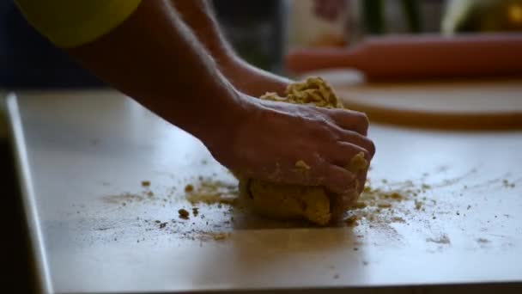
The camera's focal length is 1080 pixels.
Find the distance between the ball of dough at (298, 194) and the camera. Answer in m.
About 0.896 m
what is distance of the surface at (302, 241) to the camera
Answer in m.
About 0.859 m
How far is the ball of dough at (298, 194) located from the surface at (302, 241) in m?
About 0.052 m
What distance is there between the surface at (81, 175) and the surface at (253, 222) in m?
About 0.218 m
